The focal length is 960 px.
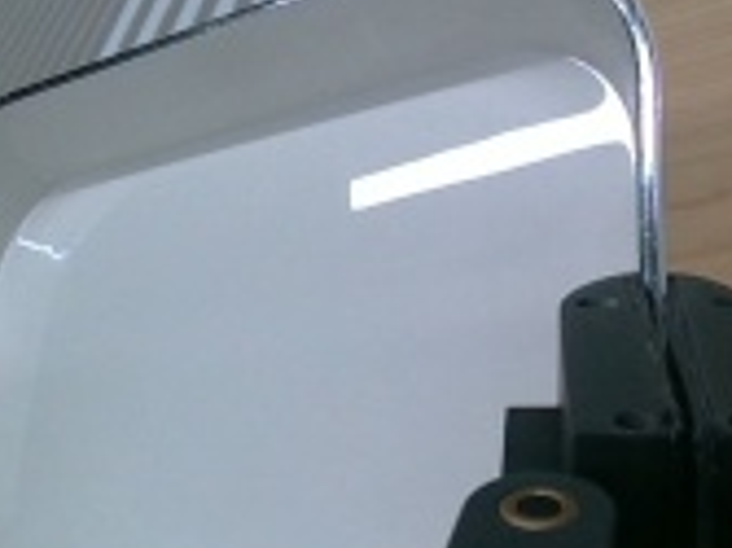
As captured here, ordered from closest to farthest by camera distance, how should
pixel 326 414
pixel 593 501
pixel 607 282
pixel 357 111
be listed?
pixel 593 501
pixel 607 282
pixel 326 414
pixel 357 111

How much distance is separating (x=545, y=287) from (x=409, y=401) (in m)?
0.03

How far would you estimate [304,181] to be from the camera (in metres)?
0.18

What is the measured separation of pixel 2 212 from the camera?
0.677 ft

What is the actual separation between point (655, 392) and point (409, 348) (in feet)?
0.27

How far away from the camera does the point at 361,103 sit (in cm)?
18.1

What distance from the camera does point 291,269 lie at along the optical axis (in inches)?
6.99

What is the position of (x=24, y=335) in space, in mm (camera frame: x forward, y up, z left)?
(201, -12, 64)

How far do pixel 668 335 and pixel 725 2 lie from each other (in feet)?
0.61

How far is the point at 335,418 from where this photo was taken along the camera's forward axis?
0.527 feet

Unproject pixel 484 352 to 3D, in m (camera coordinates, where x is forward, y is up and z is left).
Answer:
(0.148, -0.012, -0.019)

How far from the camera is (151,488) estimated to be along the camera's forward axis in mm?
176

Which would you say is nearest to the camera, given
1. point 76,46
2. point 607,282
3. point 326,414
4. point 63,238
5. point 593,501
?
point 593,501

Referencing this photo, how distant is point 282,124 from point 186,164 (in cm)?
2.3

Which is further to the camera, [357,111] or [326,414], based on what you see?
[357,111]

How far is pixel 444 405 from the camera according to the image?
148mm

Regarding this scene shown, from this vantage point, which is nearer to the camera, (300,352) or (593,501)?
(593,501)

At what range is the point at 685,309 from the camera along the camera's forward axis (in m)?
0.09

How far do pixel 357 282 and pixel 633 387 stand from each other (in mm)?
93

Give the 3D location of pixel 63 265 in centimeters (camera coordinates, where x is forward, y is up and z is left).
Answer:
(20.4, 0.1, 5.7)

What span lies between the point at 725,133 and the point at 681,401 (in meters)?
0.16

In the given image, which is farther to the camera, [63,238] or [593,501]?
[63,238]

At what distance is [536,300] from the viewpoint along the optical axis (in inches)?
5.80
